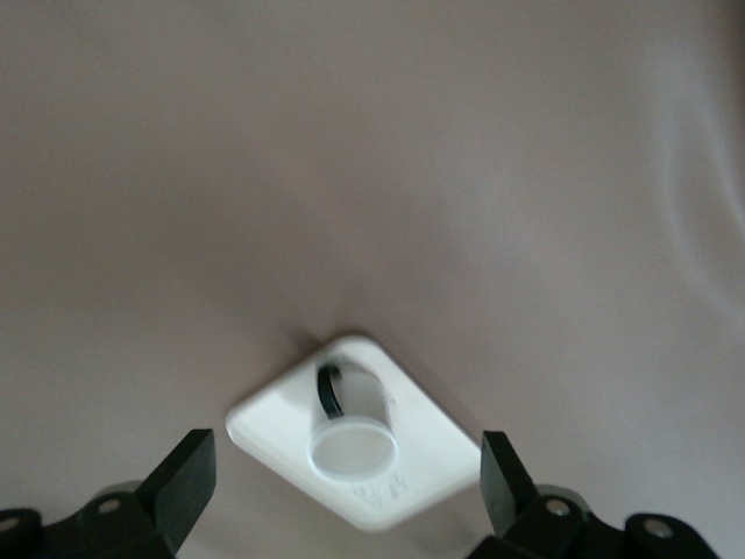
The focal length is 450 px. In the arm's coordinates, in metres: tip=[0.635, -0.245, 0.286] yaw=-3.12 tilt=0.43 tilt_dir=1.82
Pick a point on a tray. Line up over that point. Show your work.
Tray: pixel (275, 422)
Where the gripper would land: (331, 197)
Offset right in the picture ~ -0.086 m
Offset up in the picture ~ -0.278 m
Picture right, in the arm's axes = (cos(yaw), sin(yaw)) = (cos(-3.12), sin(-3.12)) = (-1.000, -0.022)
Picture up, in the arm's axes = (-sin(yaw), cos(yaw)) = (0.022, -1.000)
Move = offset right * picture right + offset up * picture up = -0.086 * (-1.000, -0.022) + (-0.278) * (0.022, -1.000) = (0.080, 0.280) m
Goal = tip + move = (0.635, -0.245) + (0.080, 0.280) = (0.715, 0.035) m
Distance to move = sqrt(0.080**2 + 0.280**2) = 0.291 m
Lined up before the move (within 0.02 m)? 0.291 >= 0.02, so no
